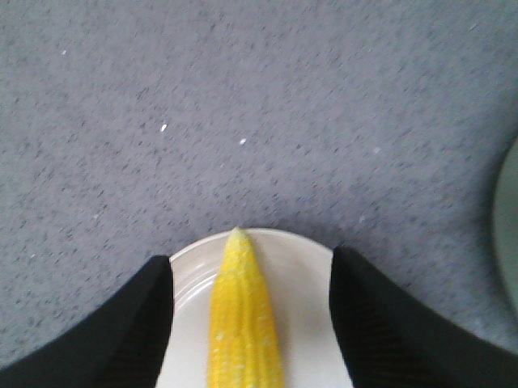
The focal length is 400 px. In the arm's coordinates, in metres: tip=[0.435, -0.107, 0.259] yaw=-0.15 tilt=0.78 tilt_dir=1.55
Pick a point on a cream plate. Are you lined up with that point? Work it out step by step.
Cream plate: at (303, 291)
Going straight down, the gripper lands at: (275, 313)
Gap right in the picture ≈ 0.020 m
Gap up in the picture ≈ 0.016 m
Picture right, in the arm's axes = (cos(yaw), sin(yaw)) = (cos(-0.15), sin(-0.15)) = (0.989, -0.149)
Picture up, in the arm's axes = (-sin(yaw), cos(yaw)) = (0.149, 0.989)
Move = gap right * picture right + gap up * picture up = 0.020 * (0.989, -0.149) + 0.016 * (0.149, 0.989) = (0.022, 0.013) m
Goal = tip + move = (0.435, -0.107) + (0.022, 0.013) = (0.457, -0.094) m
Length of the move = sqrt(0.022^2 + 0.013^2) = 0.026 m
Lined up (within 0.02 m)? 0.026 >= 0.02, so no
